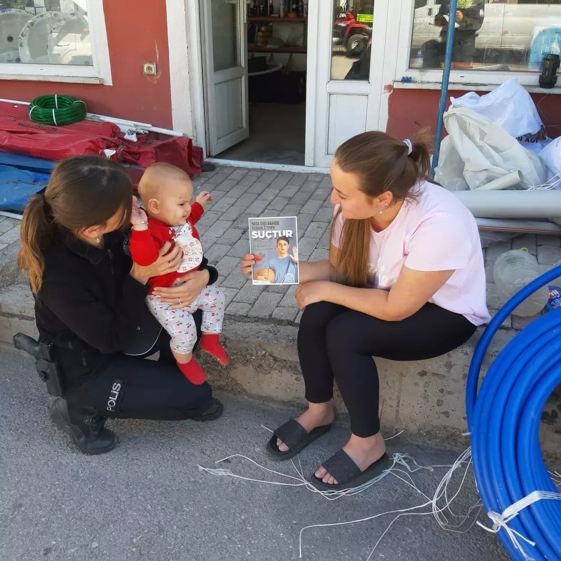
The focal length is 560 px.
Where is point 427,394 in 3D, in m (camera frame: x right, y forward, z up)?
(0.63, 2.41, -0.49)

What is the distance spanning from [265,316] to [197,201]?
0.76m

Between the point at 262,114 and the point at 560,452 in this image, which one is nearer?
the point at 560,452

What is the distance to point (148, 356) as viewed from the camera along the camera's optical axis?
101 inches

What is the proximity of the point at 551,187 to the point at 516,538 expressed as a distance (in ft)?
7.93

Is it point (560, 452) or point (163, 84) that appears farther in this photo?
point (163, 84)

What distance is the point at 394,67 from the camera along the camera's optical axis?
4789 mm

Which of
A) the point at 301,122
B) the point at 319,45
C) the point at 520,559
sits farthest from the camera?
the point at 301,122

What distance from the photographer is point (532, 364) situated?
184 centimetres

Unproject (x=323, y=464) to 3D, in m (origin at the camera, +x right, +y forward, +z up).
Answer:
(0.17, 2.19, -0.71)

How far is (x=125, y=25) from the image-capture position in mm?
5164

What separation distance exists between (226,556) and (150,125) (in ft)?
14.2

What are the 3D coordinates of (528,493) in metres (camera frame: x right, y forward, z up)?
(0.76, 1.73, -0.66)

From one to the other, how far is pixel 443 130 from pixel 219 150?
2.24 metres

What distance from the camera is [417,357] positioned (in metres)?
2.18

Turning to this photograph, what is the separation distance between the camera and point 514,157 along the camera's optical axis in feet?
11.8

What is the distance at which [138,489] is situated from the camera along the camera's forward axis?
2201mm

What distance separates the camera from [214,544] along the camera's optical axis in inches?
77.8

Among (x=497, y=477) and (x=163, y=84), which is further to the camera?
(x=163, y=84)

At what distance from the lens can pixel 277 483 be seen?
223cm

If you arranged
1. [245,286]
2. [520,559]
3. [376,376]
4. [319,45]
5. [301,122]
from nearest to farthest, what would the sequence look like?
[520,559], [376,376], [245,286], [319,45], [301,122]

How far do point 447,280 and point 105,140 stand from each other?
359 centimetres

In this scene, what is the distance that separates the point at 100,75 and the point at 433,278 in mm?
4654
